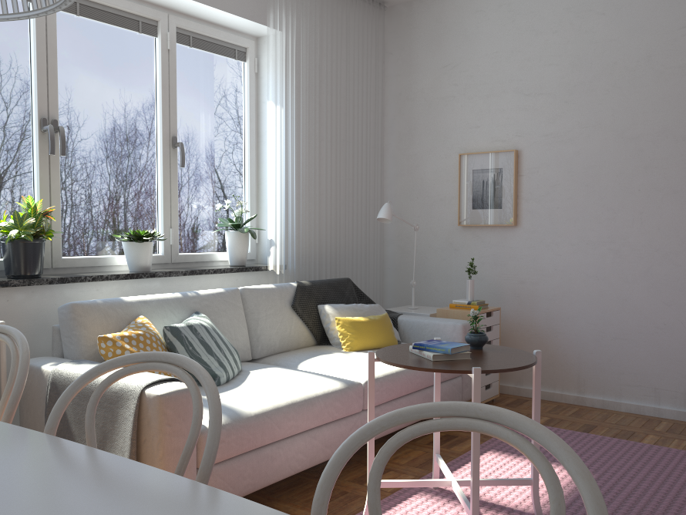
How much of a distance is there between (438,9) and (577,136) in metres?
1.46

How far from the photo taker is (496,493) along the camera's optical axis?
2.97 meters

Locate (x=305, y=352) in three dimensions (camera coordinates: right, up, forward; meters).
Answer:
(-0.21, -0.54, 3.87)

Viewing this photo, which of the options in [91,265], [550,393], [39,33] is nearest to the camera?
[39,33]

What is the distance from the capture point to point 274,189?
4.33 m

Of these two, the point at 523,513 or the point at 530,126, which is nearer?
the point at 523,513

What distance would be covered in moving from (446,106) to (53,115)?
2.82 m

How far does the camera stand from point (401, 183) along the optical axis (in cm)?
536

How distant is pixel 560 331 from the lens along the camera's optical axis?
4.64 meters

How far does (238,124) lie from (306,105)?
0.47m

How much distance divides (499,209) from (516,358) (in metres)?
2.40

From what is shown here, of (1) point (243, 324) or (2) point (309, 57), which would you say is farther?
(2) point (309, 57)

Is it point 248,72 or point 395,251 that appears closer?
point 248,72

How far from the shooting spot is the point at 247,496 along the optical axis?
9.68 ft

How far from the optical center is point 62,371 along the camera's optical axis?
105 inches

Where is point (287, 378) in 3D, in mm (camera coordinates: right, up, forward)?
(-260, -569, 3208)

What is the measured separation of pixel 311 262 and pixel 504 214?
139 cm

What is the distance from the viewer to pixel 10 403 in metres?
1.48

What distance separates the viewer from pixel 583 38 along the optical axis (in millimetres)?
4509

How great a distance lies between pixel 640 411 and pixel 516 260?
49.5 inches

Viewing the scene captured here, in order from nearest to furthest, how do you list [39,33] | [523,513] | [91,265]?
[523,513] → [39,33] → [91,265]

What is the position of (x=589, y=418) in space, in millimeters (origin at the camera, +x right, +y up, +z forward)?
(1526, -997, 4242)

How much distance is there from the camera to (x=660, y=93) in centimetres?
424
